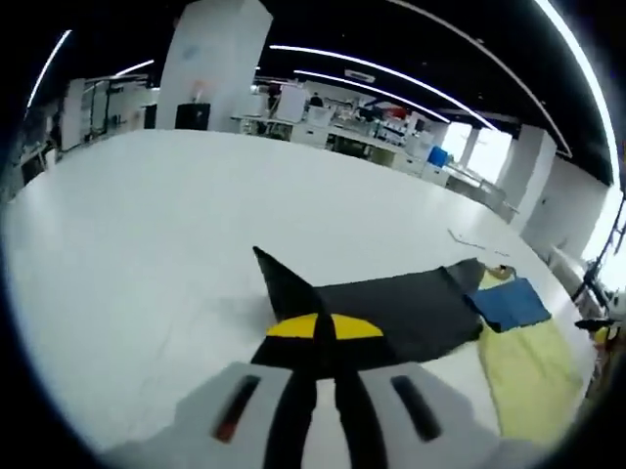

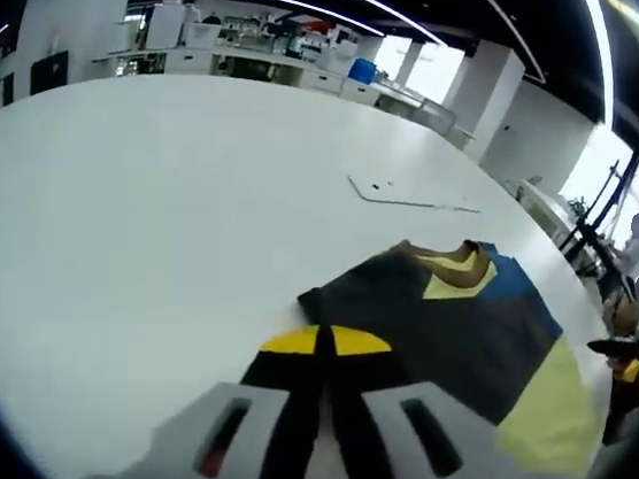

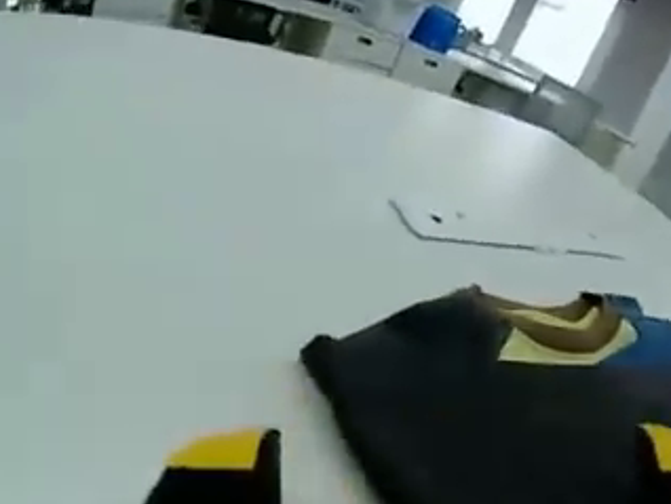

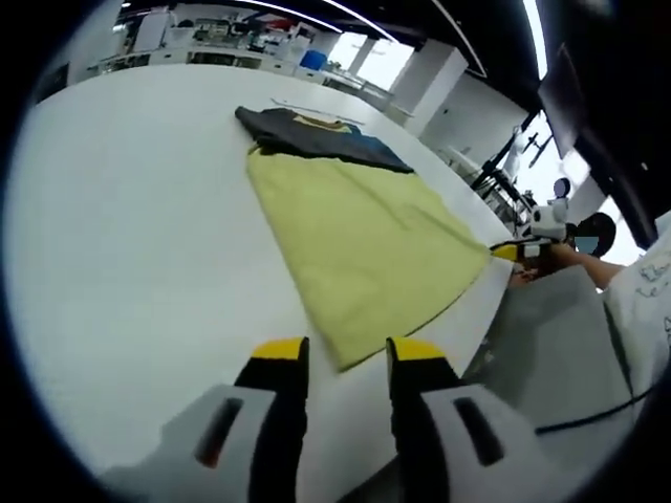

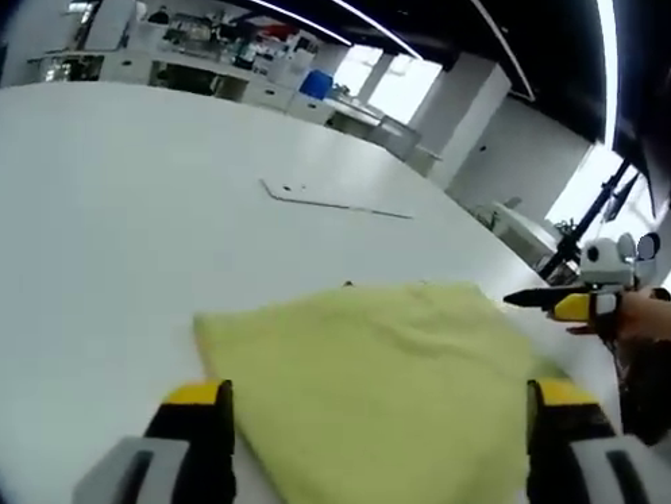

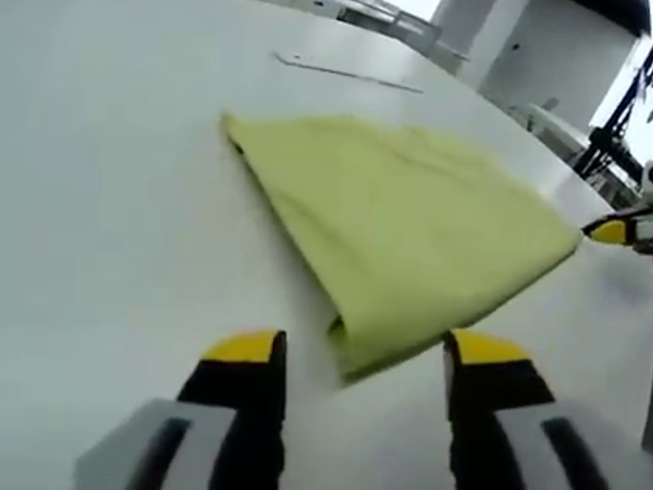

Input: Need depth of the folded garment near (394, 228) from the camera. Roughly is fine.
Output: 21 centimeters.
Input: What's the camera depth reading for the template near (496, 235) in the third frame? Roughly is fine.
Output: 38 centimeters.
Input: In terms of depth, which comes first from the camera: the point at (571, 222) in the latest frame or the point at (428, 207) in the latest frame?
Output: The point at (428, 207) in the latest frame.
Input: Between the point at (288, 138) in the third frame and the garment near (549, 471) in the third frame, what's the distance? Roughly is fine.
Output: 36 centimeters.
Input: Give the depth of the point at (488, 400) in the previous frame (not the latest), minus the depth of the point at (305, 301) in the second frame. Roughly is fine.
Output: 4 centimeters.
